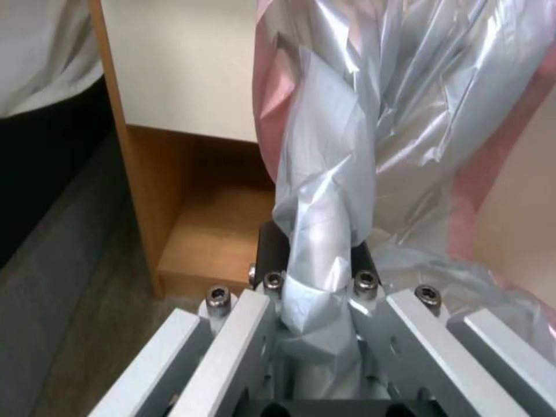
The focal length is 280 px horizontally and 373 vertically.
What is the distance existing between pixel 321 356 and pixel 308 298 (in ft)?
0.048

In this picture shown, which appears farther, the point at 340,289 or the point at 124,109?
the point at 124,109

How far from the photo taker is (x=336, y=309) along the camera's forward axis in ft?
0.311

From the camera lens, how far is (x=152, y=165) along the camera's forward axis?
1.395ft

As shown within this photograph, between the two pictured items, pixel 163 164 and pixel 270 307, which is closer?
pixel 270 307

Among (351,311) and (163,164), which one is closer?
(351,311)

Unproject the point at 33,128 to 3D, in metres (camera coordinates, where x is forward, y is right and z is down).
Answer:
(0.319, -0.278, -0.067)

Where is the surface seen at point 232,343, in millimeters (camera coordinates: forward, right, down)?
(74, -12, 27)

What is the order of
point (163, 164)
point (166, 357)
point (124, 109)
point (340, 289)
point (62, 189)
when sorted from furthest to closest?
point (163, 164) → point (62, 189) → point (124, 109) → point (340, 289) → point (166, 357)

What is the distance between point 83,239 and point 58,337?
123mm

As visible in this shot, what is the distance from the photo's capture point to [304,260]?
98 millimetres

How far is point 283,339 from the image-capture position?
0.315ft

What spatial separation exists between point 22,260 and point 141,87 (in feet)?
0.771

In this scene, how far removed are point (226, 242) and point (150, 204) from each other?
5.98 inches

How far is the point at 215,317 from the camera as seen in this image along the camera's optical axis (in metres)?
0.093

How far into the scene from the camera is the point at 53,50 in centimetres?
31.1

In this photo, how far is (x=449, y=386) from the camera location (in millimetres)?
63

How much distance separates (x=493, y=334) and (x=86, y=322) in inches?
22.46

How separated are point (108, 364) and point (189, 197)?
26.6 centimetres

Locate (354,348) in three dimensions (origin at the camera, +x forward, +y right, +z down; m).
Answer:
(0.096, 0.026, 0.036)

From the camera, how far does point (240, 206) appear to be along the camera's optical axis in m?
0.595

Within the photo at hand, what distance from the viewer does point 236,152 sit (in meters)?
0.703

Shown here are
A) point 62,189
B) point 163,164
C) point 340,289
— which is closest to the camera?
point 340,289
